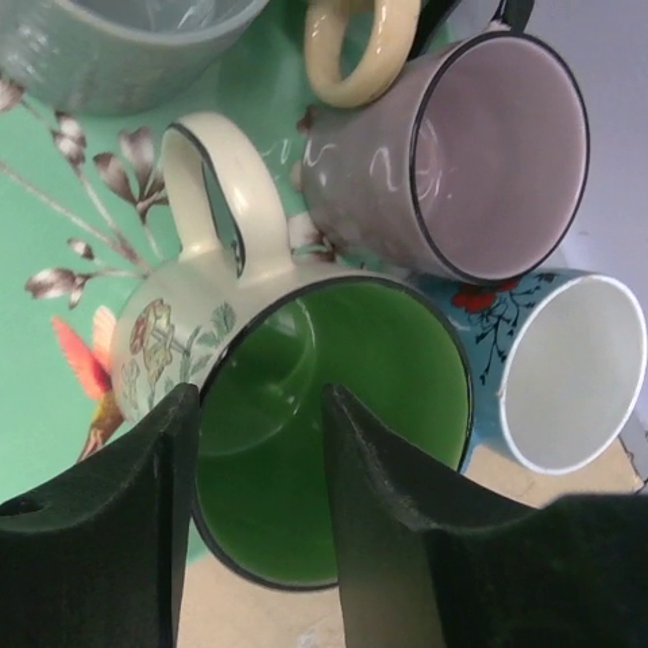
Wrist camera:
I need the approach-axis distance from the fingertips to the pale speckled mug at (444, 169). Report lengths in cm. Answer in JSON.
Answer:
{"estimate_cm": 16.1}
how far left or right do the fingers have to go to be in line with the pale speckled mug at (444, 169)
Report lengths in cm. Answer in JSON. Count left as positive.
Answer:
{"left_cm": -8.9}
